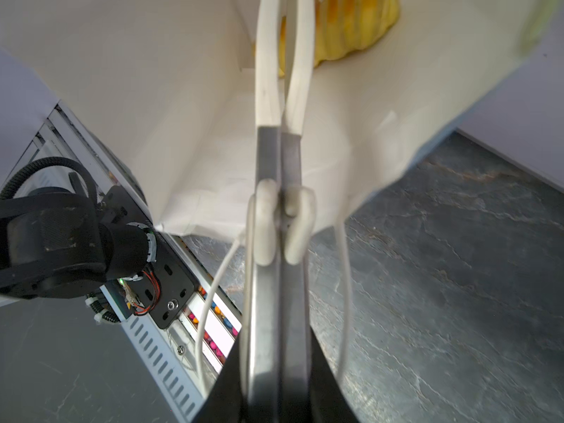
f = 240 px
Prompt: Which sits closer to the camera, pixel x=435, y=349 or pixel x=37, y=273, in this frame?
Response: pixel x=37, y=273

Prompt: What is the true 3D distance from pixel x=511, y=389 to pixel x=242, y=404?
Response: 26.4 centimeters

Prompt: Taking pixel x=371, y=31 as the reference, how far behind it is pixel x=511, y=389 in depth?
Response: 3.6 centimeters

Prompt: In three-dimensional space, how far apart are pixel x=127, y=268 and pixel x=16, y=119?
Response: 37.4 centimeters

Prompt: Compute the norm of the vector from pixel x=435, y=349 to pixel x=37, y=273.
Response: 33.8 centimeters

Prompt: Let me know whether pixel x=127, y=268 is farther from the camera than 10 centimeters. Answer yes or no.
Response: yes

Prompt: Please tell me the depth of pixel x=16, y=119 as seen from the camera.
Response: 39.2 centimeters

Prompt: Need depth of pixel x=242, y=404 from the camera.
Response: 6.2 centimeters

